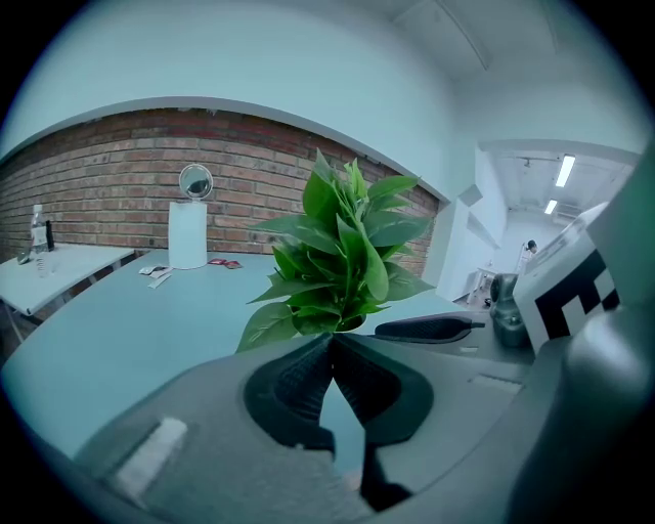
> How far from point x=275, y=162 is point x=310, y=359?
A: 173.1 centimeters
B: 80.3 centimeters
B
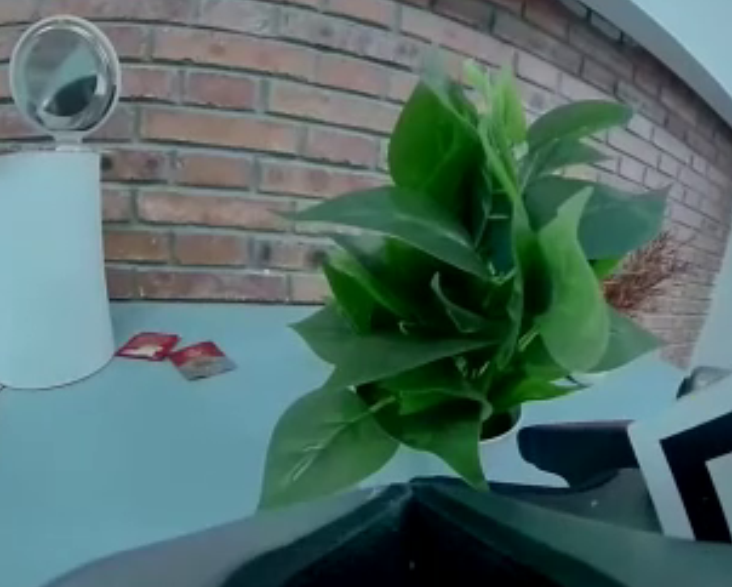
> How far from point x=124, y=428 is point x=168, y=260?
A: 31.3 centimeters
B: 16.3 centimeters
A
